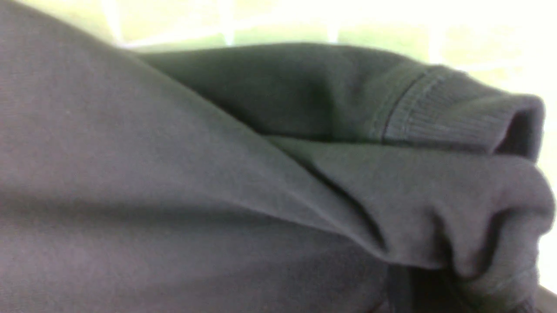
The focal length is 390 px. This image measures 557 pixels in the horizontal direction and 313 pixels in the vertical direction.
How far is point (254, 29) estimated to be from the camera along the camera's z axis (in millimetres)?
178

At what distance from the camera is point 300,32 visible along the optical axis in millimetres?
180

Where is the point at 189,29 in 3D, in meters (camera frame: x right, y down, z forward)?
(-0.043, -0.060, 0.177)

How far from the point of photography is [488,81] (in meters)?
0.194

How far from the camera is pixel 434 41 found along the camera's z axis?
184mm

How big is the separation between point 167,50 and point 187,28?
13 mm

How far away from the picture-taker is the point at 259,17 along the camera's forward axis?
0.577 feet

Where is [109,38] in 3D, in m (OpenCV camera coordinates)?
(-0.079, -0.056, 0.177)

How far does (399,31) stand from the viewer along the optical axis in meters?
0.182

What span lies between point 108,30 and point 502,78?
186mm

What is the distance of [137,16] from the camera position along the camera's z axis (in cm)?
17.3

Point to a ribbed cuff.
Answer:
(435, 117)

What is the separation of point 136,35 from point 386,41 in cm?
11.3

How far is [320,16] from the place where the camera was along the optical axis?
0.177 m

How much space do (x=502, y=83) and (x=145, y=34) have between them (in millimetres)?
171
